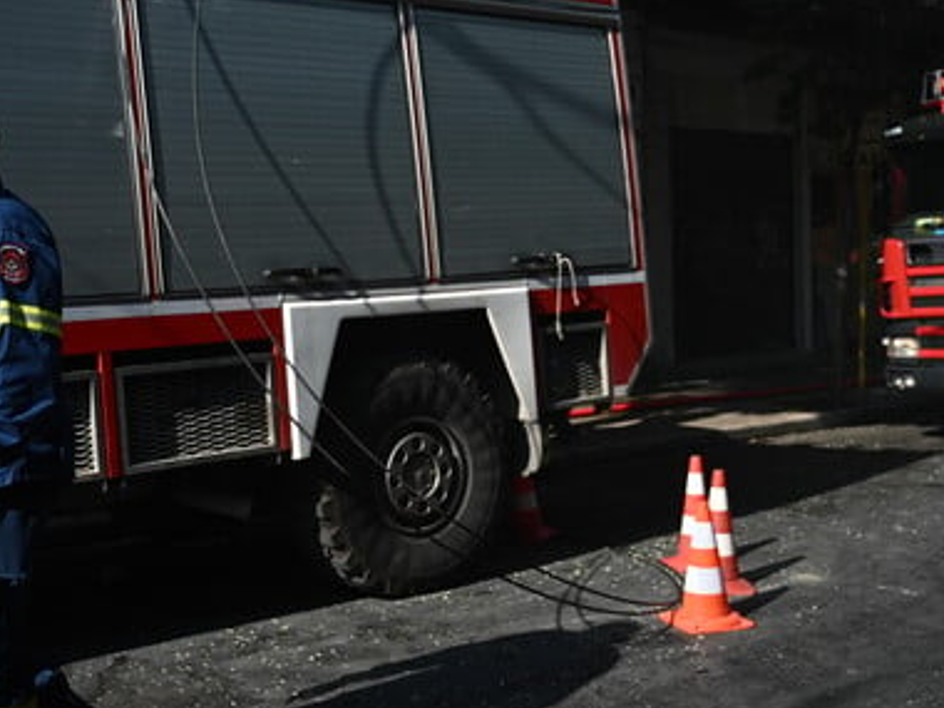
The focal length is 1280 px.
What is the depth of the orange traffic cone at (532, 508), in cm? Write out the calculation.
Edges: (518, 479), (542, 542)
Real size ~ 36.7 cm
Size in pixels = sqrt((542 - 518)**2 + (542 - 479)**2) = 67 px
Distance from the camera = focal length * real size / size in pixels = 1280 * 36.7 / 67 = 701.1 cm
